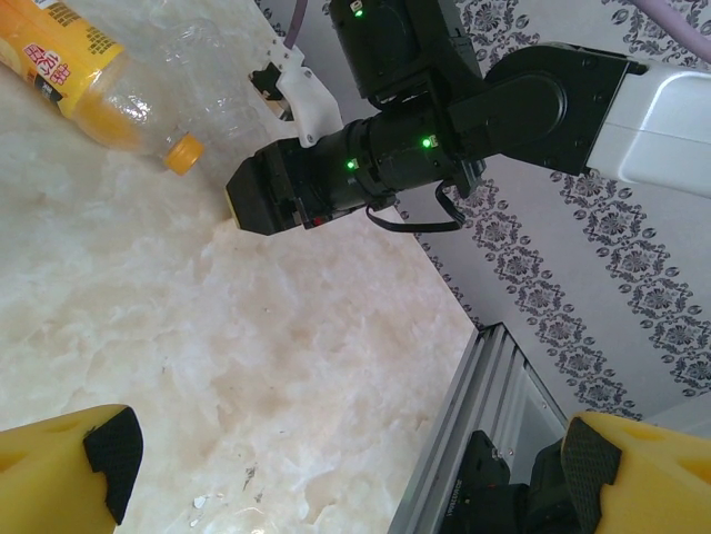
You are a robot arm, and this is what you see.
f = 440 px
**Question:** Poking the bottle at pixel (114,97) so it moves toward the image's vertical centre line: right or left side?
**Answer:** left

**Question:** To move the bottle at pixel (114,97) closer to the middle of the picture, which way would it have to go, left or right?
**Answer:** right

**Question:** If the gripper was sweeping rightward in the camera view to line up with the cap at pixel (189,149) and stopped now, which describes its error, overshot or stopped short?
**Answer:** overshot

